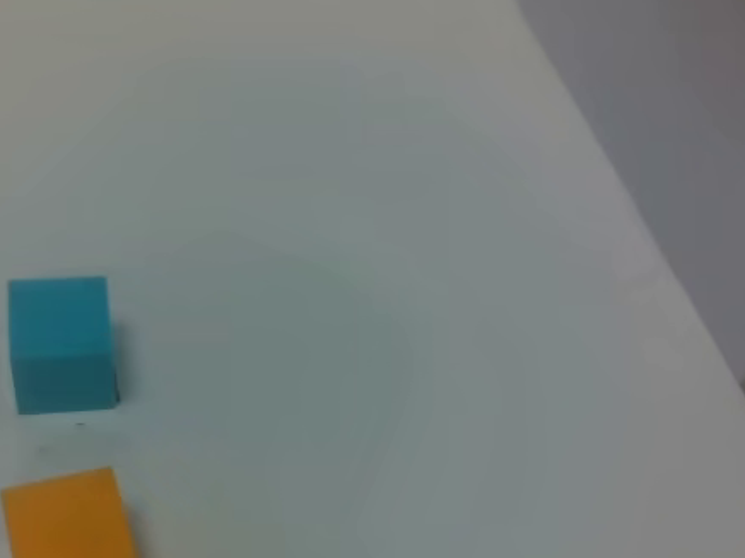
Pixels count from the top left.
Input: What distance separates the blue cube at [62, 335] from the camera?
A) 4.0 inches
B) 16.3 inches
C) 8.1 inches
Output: B)
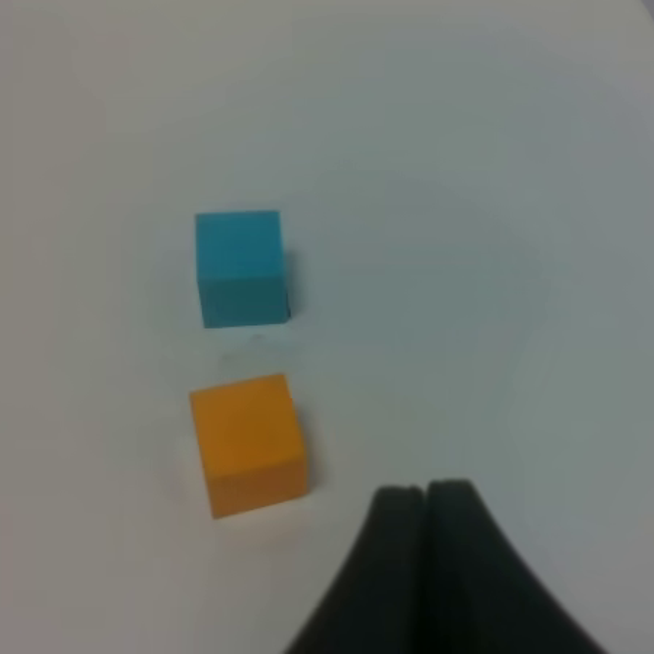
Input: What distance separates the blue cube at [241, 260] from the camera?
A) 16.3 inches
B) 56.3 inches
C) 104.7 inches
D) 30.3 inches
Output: A)
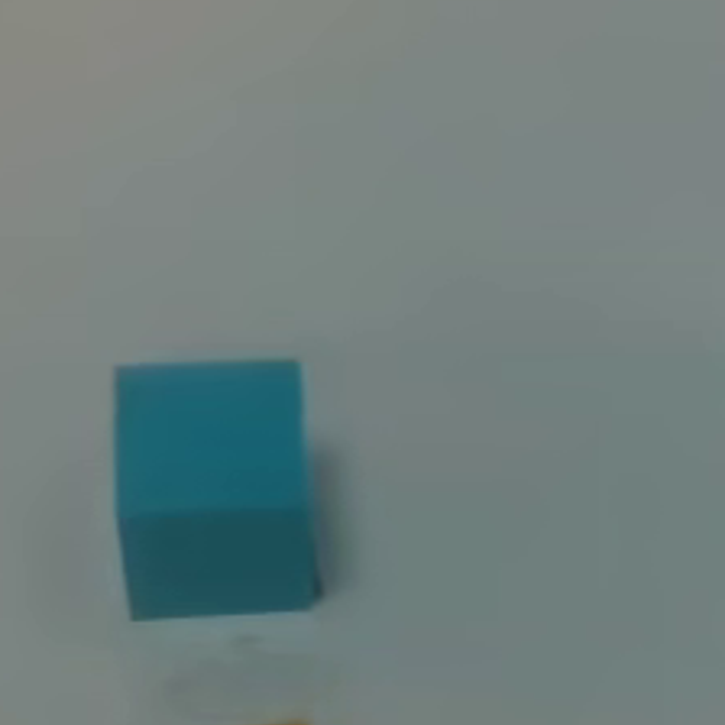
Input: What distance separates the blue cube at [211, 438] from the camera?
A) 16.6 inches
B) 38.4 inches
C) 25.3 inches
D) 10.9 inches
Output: A)
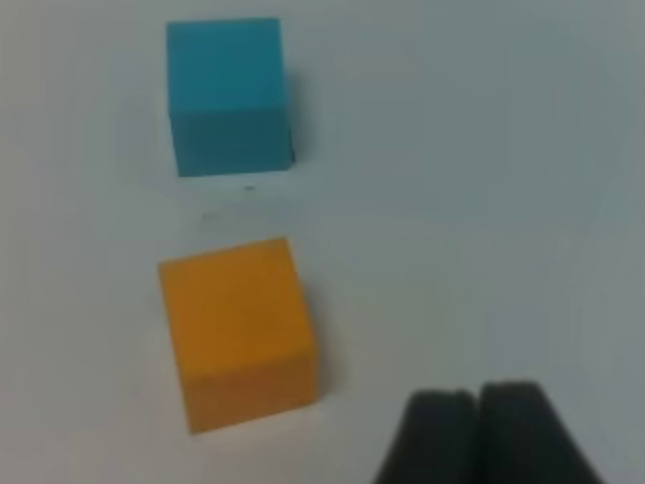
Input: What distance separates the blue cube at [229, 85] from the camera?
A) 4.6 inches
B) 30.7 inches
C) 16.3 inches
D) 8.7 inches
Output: C)
